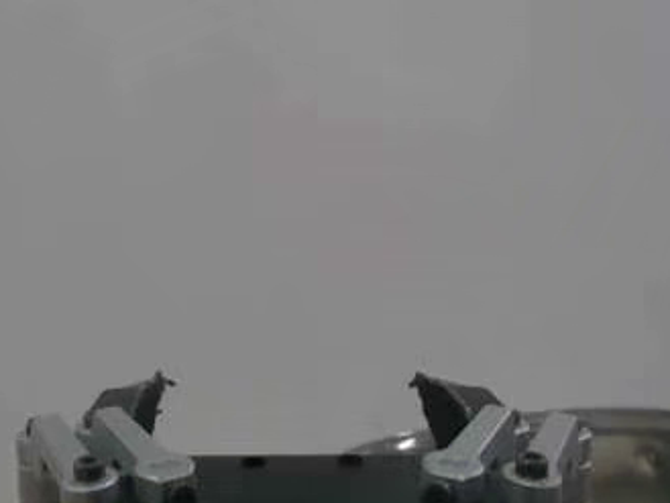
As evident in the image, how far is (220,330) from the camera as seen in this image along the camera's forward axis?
2.199 feet

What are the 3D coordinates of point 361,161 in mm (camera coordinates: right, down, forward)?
(26, -95, 724)

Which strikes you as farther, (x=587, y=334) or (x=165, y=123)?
(x=587, y=334)

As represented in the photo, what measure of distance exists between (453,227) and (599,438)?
32.5cm

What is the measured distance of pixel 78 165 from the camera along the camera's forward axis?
2.057ft

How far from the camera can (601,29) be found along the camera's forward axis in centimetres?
83.7

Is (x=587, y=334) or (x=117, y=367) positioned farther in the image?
(x=587, y=334)

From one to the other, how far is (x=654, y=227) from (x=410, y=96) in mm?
348

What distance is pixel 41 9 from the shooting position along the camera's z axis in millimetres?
615

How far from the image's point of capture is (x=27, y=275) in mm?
611

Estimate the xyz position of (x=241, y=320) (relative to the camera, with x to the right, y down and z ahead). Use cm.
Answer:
(-9.6, 7.0, 67.8)

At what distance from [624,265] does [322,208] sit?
0.378 metres

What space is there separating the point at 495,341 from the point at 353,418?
18.3 cm

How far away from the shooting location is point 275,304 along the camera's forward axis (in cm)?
69.0

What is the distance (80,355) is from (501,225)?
0.476 meters

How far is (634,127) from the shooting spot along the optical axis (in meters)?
0.854

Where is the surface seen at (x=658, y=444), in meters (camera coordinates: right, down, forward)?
(0.200, 0.120, 0.446)

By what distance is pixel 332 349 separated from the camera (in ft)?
2.324

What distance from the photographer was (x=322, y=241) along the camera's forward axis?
27.89 inches

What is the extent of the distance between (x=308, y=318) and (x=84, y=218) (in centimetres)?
24.8

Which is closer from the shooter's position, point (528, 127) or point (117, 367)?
point (117, 367)
